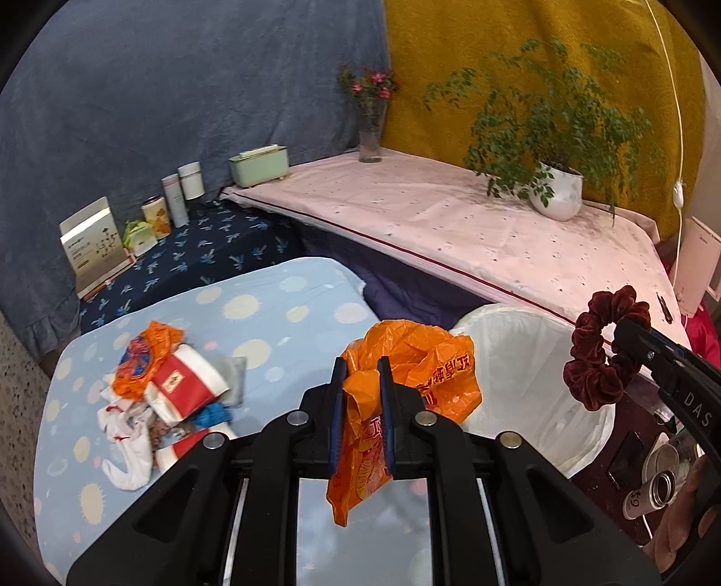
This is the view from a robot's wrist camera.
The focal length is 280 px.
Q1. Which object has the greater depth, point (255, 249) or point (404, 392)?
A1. point (255, 249)

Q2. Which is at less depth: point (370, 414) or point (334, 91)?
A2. point (370, 414)

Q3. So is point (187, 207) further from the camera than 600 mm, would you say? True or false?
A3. true

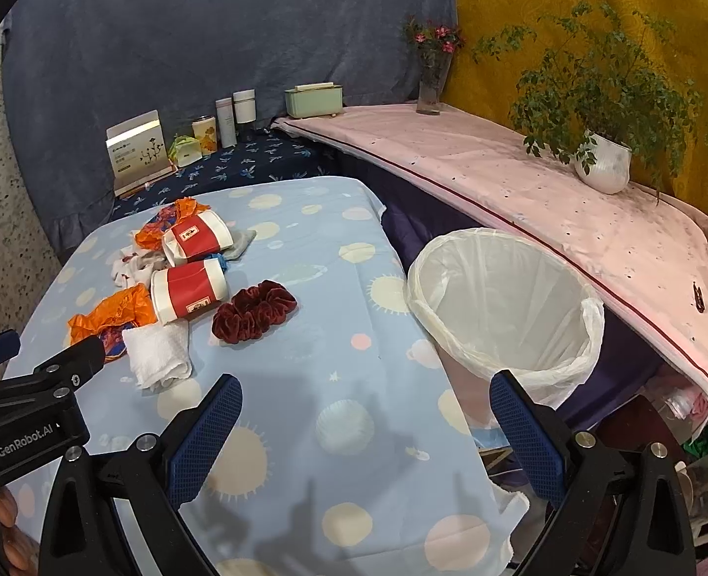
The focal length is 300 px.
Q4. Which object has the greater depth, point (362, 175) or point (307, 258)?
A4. point (362, 175)

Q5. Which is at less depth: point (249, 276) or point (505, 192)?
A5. point (249, 276)

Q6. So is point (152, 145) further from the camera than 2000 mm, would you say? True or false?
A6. false

